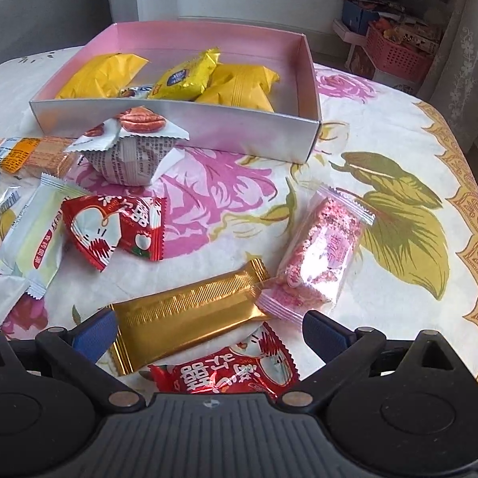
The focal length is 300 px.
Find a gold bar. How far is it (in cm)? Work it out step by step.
Pixel: (187, 314)
Endpoints: (179, 287), (198, 343)
Size in the image = sqrt((198 - 179)^2 + (343 - 287)^2) = 59 px
True size ≈ 3.4 cm
Depth = focal length * true size / size in the image = 300 * 3.4 / 59 = 17.3 cm
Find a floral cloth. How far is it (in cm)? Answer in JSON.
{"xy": [411, 166], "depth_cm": 24.3}
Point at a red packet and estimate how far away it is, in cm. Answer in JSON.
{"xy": [232, 370], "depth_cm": 13.0}
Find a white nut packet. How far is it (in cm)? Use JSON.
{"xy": [135, 151], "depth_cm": 17.5}
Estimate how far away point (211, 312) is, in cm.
16.5
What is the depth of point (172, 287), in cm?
18.1
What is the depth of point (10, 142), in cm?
23.9
